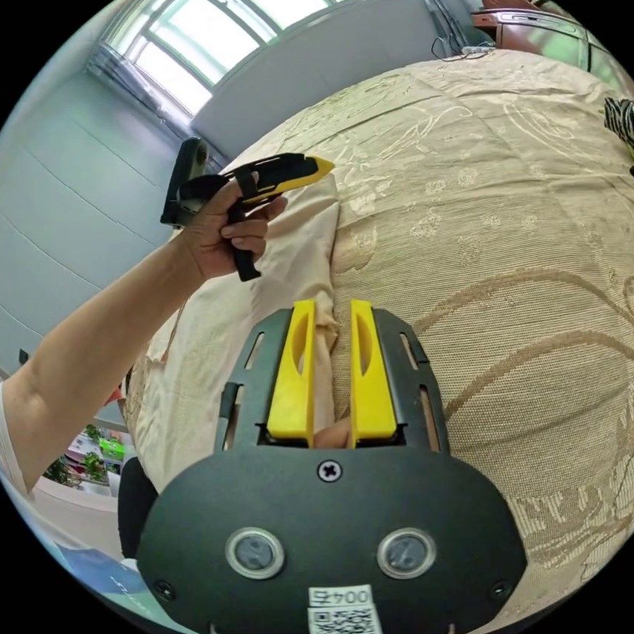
Give the pixel coordinates of any bed cover. column 515, row 247
I want to know how far the surface at column 384, row 187 is from the camera. (Unit: cm) Leave out the unit. 25.1
Checking: how far is the surface at column 339, row 366 from my camera right now (cm)? Leave out the unit. 18.9
